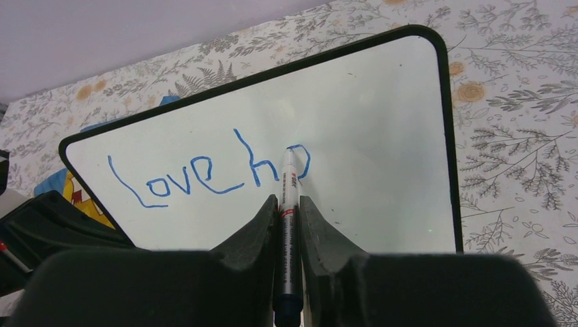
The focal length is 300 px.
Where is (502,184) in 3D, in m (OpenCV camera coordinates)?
(0.214, 0.018, 0.298)

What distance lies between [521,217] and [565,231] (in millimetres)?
33

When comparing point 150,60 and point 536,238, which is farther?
point 150,60

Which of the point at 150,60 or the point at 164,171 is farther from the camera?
the point at 150,60

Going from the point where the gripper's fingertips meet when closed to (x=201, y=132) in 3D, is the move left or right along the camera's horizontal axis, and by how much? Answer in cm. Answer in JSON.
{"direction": "left", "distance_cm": 6.4}

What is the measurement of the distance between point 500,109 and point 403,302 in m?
0.380

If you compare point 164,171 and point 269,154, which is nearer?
point 269,154

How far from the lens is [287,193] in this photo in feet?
0.480

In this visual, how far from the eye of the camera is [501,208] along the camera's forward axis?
0.951 ft

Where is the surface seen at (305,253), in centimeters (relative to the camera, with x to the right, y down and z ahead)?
(0.4, 2.7, 9.0)

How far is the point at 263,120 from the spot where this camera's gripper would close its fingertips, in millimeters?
72

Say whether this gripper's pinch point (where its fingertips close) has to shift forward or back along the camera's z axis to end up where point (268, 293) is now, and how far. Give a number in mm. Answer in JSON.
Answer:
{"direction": "back", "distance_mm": 67}

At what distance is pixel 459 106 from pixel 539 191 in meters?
0.121

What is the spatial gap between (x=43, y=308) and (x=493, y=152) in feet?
1.222

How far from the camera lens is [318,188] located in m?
0.219

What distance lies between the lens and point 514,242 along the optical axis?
27.5cm

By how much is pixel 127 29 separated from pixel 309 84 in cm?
50.0

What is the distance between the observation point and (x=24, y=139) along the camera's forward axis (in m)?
0.599

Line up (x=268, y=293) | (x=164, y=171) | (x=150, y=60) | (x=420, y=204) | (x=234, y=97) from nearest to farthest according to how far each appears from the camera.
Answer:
(x=268, y=293) → (x=234, y=97) → (x=420, y=204) → (x=164, y=171) → (x=150, y=60)

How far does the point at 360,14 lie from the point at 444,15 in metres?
0.118

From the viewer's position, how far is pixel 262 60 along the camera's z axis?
1.560 ft

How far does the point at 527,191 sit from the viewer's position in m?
0.289

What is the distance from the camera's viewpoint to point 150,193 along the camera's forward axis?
0.820 ft

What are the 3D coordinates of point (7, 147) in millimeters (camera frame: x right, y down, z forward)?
(-593, -41, 607)

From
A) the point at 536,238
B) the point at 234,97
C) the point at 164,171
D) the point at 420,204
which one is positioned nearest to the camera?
the point at 234,97

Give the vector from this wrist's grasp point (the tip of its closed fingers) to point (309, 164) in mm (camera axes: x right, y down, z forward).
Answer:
(13, -20, 60)

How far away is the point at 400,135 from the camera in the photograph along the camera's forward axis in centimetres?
18.8
